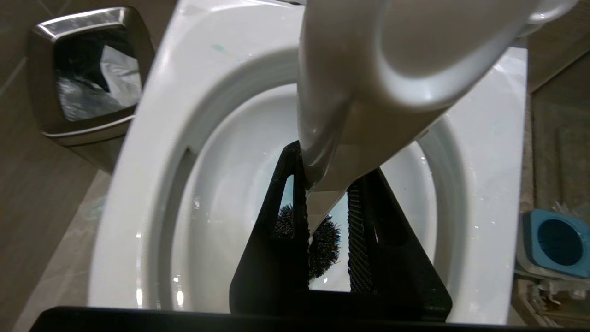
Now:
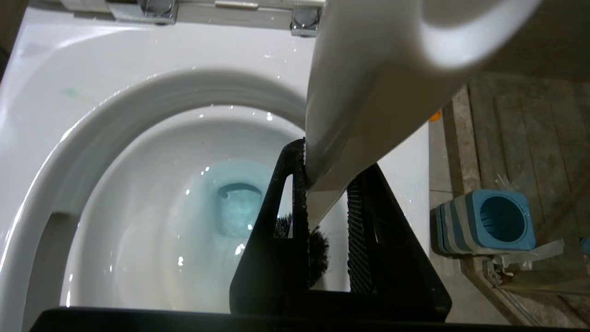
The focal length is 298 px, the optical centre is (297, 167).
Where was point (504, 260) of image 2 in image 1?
[552, 287]
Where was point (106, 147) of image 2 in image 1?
[230, 100]
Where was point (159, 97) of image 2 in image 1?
[282, 65]
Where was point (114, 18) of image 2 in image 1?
out of view
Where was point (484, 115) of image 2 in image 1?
[544, 143]
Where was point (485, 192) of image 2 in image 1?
[545, 213]
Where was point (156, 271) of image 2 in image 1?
[240, 221]
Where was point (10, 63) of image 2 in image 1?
[172, 19]
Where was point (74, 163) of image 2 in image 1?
[209, 108]
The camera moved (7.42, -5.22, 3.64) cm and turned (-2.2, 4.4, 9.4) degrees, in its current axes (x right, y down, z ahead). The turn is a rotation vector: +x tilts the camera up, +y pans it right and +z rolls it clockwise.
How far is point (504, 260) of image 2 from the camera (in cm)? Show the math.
In image 1: (552, 287)
Lens distortion: small
Without the rotation = (552, 287) rotated by (2.2, -4.4, -9.4) degrees = (526, 229)
Shift in y = 229 - 260 = -31 px
Pixels from centre = 229 - 167 = 62 px
Depth = (focal length · move down - pixels from centre · move ahead) / shift = (298 · (-5.22) - 62 · 3.64) / (-31) = (-1555.56 - 225.68) / (-31) = -1781.24 / (-31) = 57.5 cm
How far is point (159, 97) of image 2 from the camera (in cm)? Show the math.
In image 1: (282, 65)
Lens distortion: small
Without the rotation = (282, 65) rotated by (2.2, -4.4, -9.4) degrees = (241, 57)
Shift in x = 241 - 159 = 82 px
Pixels from centre = 241 - 297 = -56 px
Depth = (focal length · move right - pixels from centre · move ahead) / shift = (298 · 7.42 - (-56) · 3.64) / 82 = (2211.16 - (-203.84)) / 82 = 2415 / 82 = 29.5 cm
